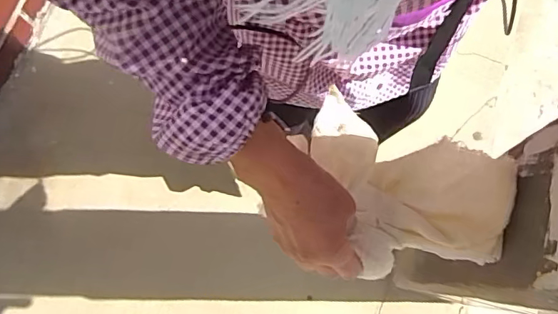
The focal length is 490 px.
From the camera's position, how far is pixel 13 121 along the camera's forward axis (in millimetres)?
1294

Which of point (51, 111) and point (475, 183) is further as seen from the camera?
point (51, 111)

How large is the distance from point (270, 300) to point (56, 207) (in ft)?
1.865

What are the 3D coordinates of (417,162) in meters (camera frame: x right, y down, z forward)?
(0.145, 0.006, 0.497)

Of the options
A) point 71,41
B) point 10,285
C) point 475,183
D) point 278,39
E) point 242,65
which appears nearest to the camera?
point 242,65

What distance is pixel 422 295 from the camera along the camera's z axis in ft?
3.953

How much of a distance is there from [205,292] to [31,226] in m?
0.438

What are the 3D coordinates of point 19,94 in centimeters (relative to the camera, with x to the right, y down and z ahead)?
(-65.3, -16.1, 130.6)

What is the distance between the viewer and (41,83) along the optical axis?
1.318 metres

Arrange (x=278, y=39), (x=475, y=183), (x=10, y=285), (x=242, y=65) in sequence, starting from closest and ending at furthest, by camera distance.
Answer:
(x=242, y=65) → (x=475, y=183) → (x=278, y=39) → (x=10, y=285)

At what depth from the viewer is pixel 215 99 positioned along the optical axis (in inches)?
14.18

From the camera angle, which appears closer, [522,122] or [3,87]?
[3,87]

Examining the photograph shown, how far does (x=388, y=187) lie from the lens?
514 millimetres

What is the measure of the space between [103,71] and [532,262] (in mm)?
1182

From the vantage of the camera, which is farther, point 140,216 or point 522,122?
point 522,122

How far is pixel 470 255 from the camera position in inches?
18.89

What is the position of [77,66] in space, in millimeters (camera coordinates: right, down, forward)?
(-526, -241, 1334)

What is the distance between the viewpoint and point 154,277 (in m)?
1.260

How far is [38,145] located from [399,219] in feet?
3.505

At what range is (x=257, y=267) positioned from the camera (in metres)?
1.263

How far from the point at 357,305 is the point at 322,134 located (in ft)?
2.574

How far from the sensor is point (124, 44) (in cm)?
35.7

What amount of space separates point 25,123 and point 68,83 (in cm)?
14.2
